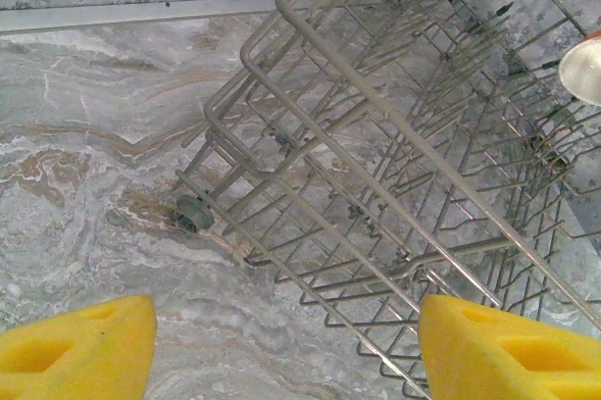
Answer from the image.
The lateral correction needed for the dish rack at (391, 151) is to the right.
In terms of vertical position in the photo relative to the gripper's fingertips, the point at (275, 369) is further down.
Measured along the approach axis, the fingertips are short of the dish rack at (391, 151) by 39.6cm.
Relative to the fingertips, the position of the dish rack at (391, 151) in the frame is higher.
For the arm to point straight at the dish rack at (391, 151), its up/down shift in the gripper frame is 12.7cm down.
